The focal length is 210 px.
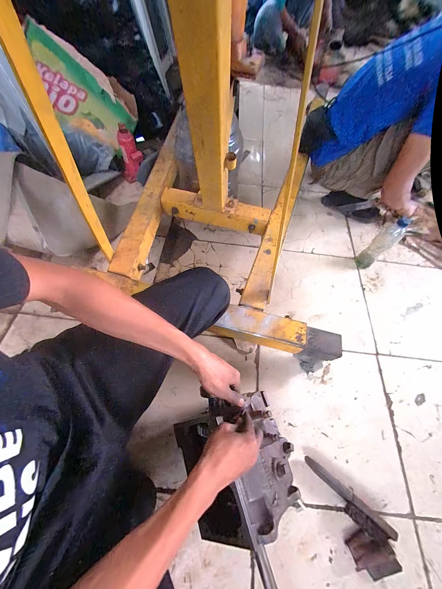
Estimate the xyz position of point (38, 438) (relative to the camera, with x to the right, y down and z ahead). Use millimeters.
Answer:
(-263, 207, 300)

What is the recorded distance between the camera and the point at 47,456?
0.976 ft

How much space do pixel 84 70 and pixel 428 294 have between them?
158.9 centimetres

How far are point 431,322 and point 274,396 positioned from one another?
0.660m

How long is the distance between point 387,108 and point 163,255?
92.9 cm

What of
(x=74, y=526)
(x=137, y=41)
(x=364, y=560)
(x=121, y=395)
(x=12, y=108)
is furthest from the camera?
(x=137, y=41)

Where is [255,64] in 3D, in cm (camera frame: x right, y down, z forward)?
(7.0, -46.9, 42.5)

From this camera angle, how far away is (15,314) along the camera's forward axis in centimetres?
68.9

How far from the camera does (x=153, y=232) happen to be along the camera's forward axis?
0.730 m

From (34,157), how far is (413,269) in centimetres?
158.4

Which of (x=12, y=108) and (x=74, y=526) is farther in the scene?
(x=12, y=108)

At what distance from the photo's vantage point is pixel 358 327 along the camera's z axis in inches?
29.11

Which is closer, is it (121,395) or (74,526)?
(74,526)

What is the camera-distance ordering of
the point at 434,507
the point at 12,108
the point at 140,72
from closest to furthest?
the point at 434,507, the point at 12,108, the point at 140,72

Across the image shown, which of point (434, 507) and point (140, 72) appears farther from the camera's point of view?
point (140, 72)

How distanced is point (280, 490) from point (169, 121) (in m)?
1.626

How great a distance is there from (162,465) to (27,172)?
893mm

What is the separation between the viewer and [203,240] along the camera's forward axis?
882 millimetres

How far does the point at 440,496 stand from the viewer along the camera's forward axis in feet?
1.782

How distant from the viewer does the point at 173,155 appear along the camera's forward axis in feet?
2.627

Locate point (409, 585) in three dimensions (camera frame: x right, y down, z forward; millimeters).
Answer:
(419, 646, 463)

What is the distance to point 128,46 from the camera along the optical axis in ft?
2.681

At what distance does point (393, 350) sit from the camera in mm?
715
